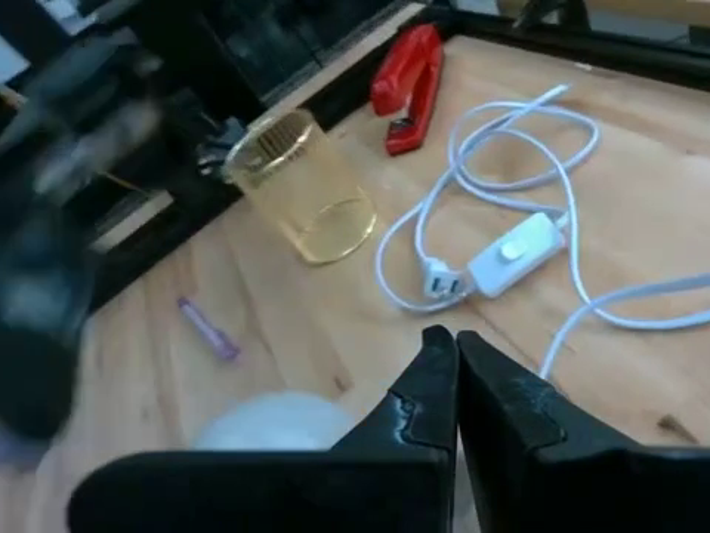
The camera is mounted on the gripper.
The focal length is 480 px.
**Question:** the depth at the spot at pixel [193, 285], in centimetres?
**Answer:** about 50.6 cm

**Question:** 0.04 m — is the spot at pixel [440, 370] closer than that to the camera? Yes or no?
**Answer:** no

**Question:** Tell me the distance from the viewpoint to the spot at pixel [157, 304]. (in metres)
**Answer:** about 0.519 m

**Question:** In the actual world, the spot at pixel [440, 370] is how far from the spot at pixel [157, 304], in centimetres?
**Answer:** about 48.9 cm

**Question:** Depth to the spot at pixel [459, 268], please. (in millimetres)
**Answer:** about 327 mm

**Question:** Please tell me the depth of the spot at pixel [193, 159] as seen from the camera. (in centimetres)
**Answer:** about 55.6 cm

